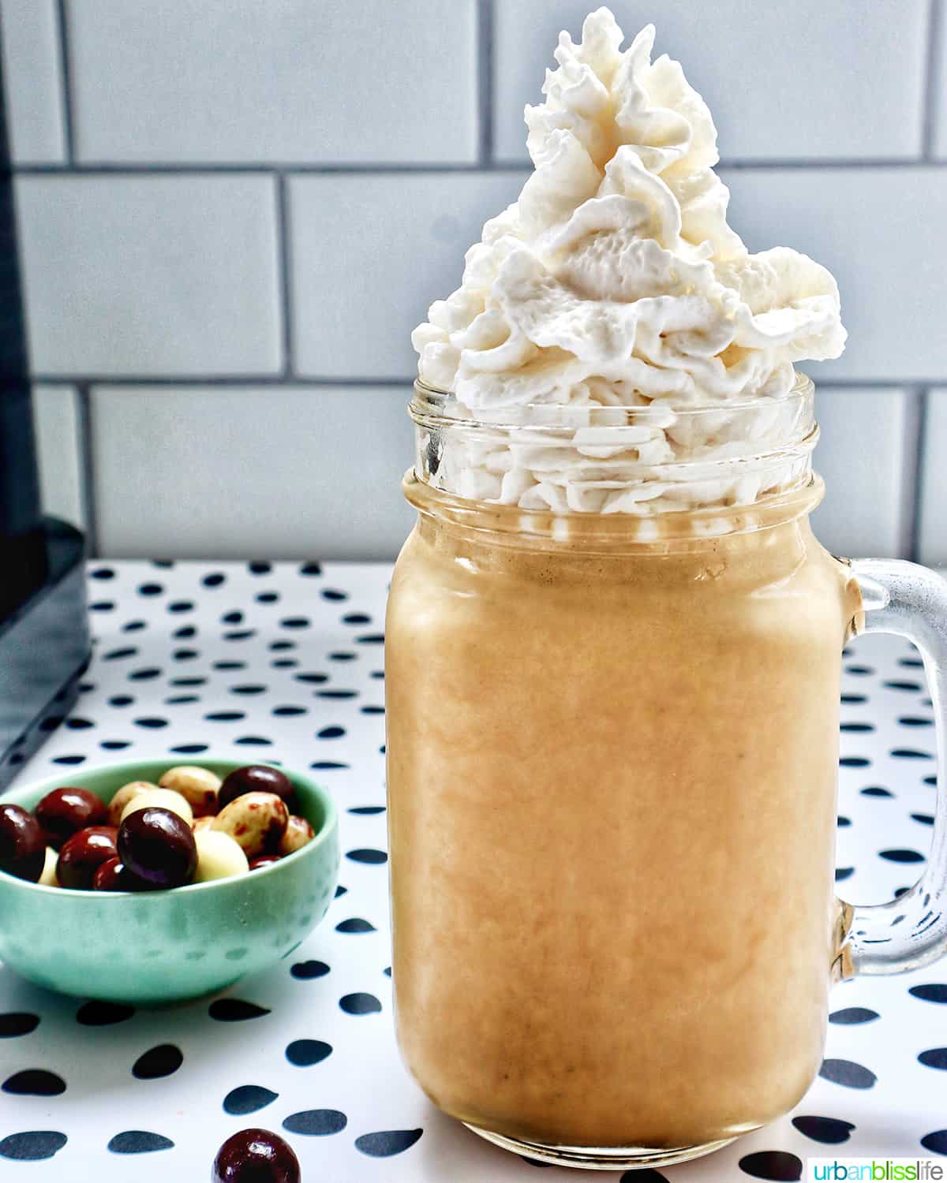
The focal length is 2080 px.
Operator: Need the closer of the dark chocolate bean in bowl at <158, 847> and the glass jar rim at <646, 413> to the camera. Answer in a sentence.
Robot: That's the glass jar rim.
Operator: Need the closer of the coffee milkshake at <618, 654> and the white chocolate covered espresso bean at <255, 822> to the camera. Answer in a sentence.
Robot: That's the coffee milkshake.
Operator: Need the closer of the point at <218, 3> and the point at <596, 142> to the camera. Answer in a sentence.
Robot: That's the point at <596, 142>.
Operator: Need the closer of the point at <923, 1011> and the point at <706, 842> to the camera. Answer in a sentence.
Robot: That's the point at <706, 842>.
Operator: Distance, the point at <923, 1011> to the coffee milkshake at <618, 654>? Tell me briefly.
Robot: Approximately 121 millimeters.
Operator: What distance separates the glass jar rim at <646, 413> from the dark chocolate bean in bowl at <158, 847>? Answer in a sentence.
Robot: I get 126 millimeters.
